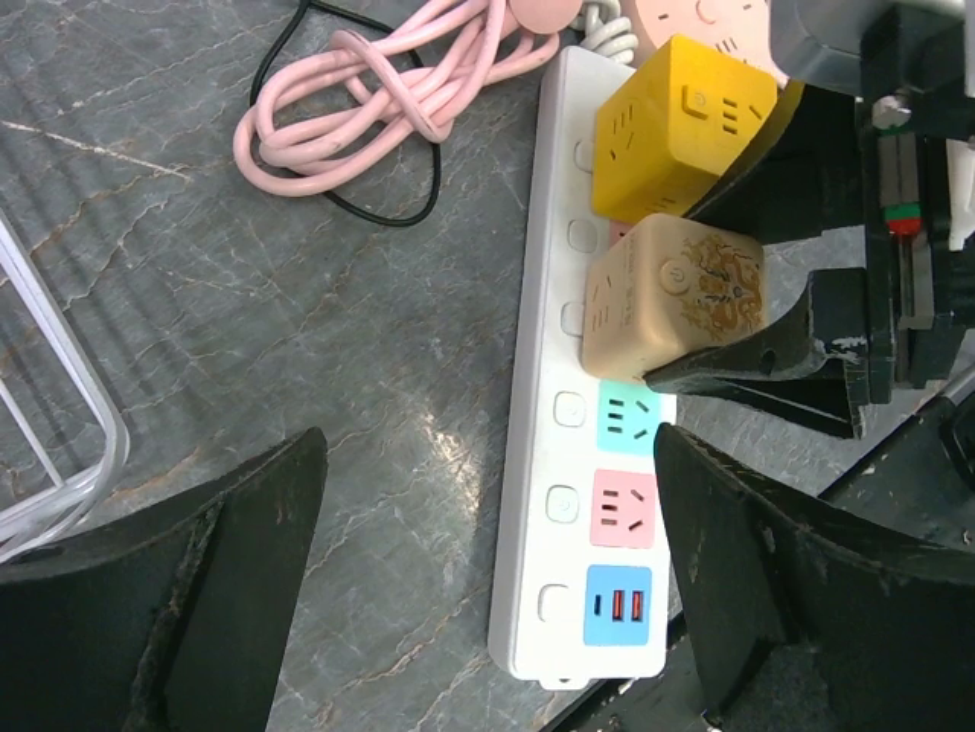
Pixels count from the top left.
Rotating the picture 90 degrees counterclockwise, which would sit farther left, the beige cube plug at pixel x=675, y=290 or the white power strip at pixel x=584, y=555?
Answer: The beige cube plug
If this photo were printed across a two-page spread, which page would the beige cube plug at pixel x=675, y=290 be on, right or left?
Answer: Right
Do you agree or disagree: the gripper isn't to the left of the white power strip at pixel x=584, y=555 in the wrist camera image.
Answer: Disagree
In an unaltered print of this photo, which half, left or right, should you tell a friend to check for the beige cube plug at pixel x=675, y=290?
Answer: Right
